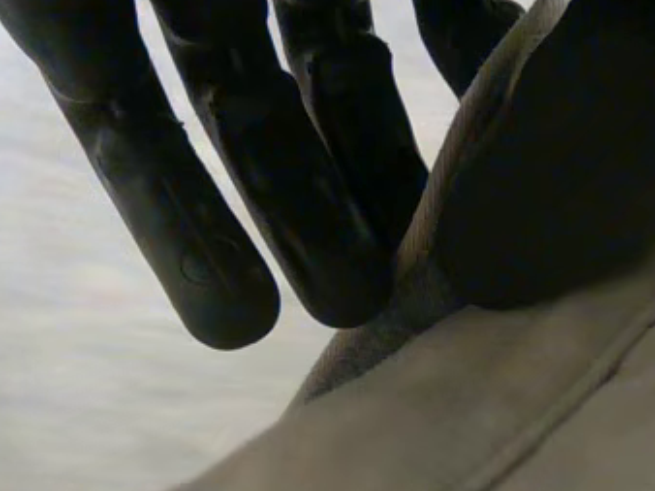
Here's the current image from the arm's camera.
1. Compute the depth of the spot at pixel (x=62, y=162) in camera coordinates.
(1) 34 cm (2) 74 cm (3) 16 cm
(2) 74 cm
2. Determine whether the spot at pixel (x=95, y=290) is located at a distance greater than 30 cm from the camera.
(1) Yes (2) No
(1) Yes
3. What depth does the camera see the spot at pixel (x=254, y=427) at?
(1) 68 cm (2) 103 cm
(1) 68 cm
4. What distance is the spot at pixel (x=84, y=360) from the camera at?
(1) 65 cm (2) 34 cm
(1) 65 cm
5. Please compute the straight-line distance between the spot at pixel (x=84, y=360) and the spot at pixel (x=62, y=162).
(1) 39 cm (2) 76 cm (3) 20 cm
(3) 20 cm
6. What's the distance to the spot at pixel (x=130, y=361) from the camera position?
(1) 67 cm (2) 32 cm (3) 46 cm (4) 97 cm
(1) 67 cm
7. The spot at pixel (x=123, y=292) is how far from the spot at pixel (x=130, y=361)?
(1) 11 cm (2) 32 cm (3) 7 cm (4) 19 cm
(3) 7 cm
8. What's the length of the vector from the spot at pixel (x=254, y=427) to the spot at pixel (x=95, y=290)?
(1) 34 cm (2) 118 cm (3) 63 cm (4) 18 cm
(4) 18 cm
